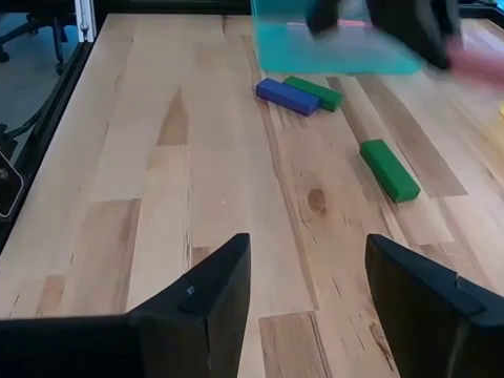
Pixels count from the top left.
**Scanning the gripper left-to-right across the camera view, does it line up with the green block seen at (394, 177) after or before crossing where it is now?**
After

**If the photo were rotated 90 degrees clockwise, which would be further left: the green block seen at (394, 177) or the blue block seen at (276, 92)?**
The green block

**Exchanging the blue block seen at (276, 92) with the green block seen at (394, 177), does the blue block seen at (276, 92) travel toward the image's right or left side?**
Right

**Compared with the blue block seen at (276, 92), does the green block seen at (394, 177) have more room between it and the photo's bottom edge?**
No

